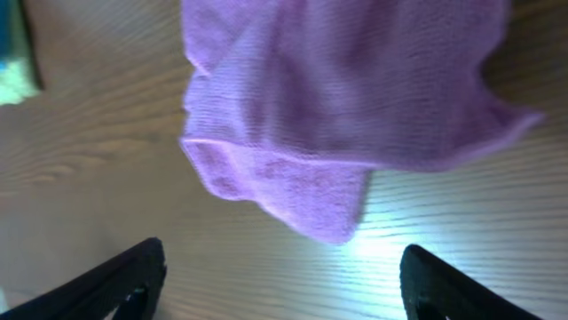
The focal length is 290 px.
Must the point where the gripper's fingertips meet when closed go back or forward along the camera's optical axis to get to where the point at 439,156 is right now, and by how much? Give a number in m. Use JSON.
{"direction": "forward", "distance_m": 0.022}

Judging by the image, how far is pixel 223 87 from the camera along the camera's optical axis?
14.8 cm

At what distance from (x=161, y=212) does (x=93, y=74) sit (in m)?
0.158

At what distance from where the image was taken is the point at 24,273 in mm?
528

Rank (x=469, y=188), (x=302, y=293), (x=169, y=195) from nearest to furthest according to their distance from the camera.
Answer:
(x=469, y=188)
(x=302, y=293)
(x=169, y=195)

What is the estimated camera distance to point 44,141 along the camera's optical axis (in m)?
0.378

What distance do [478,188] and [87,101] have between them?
35.7 centimetres

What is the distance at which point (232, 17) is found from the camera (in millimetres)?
158

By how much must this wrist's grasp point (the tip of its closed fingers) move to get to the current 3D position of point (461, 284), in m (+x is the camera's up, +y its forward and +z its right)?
(0.007, -0.031, 0.041)

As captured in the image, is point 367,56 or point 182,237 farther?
point 182,237

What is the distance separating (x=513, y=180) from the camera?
138 millimetres

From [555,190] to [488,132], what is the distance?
0.160 ft

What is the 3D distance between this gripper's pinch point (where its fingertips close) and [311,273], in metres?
0.124

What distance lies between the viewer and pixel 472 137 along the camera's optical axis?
11.8 centimetres

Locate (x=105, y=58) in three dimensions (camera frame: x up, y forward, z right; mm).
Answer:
(97, 277, -171)

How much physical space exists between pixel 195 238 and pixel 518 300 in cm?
23.2

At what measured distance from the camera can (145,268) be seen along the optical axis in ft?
0.265

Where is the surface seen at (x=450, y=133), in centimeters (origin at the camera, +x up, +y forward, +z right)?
(1.0, 11.6, 6.9)

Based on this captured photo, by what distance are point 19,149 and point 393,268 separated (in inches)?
20.70

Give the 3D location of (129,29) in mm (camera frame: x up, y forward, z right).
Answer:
(114, 252, -134)

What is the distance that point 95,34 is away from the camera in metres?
0.277

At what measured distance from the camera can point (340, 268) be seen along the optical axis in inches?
7.68

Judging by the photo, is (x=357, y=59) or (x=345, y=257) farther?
(x=345, y=257)

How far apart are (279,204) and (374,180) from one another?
0.062m

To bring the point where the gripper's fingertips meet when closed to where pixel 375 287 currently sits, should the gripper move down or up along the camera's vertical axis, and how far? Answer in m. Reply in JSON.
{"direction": "down", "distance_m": 0.048}

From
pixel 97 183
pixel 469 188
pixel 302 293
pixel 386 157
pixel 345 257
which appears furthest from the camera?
pixel 97 183

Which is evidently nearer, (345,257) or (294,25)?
(294,25)
